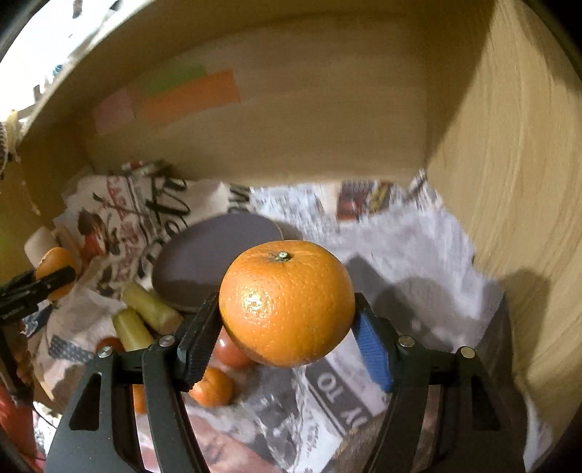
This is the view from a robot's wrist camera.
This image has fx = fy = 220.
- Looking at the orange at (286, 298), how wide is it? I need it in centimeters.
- around 5.9 cm
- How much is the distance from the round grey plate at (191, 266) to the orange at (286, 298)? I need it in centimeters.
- around 25.8 cm
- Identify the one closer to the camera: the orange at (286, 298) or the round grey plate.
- the orange
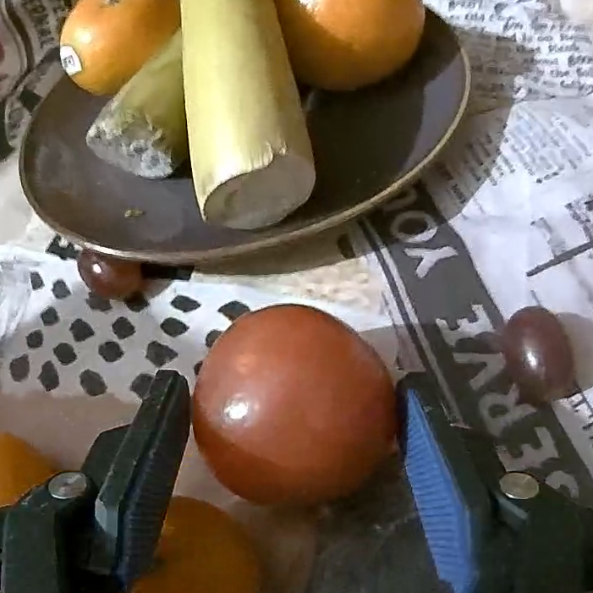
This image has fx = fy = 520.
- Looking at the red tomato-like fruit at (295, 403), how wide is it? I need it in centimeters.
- around 4.4 cm
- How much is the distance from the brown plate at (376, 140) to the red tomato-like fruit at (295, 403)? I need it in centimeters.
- around 11.6 cm
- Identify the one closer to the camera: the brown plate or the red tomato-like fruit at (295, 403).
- the red tomato-like fruit
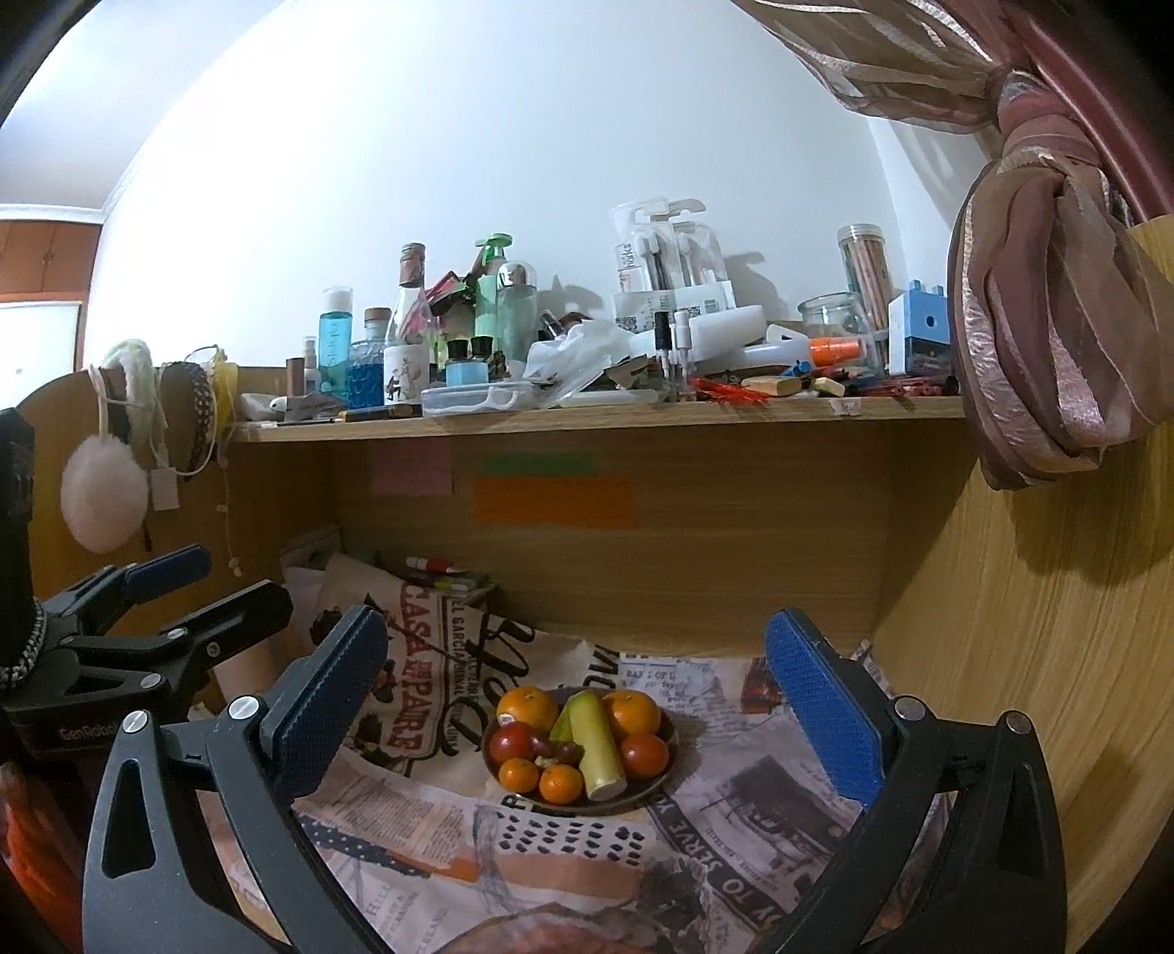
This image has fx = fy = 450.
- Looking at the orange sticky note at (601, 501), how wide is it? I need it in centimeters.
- around 6.1 cm
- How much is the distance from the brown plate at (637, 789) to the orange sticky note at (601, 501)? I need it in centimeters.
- around 33.0 cm
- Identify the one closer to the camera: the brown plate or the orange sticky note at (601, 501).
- the brown plate
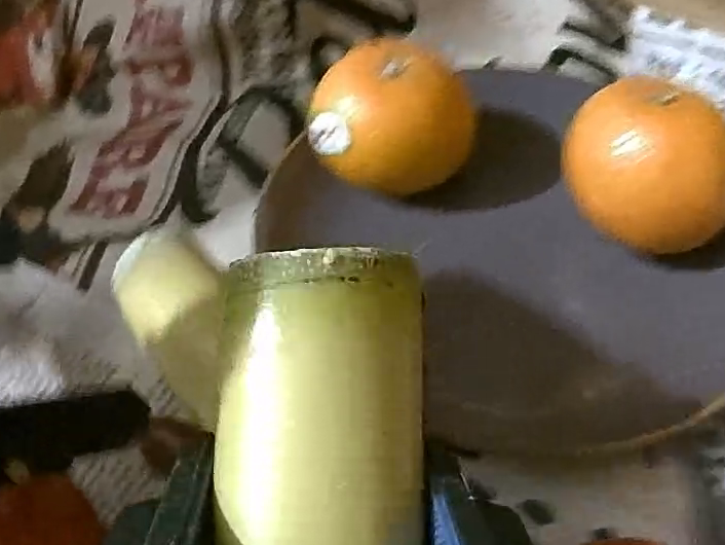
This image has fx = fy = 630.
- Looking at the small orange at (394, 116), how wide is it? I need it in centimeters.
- around 6.2 cm
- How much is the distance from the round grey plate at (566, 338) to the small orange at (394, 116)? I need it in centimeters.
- around 9.6 cm
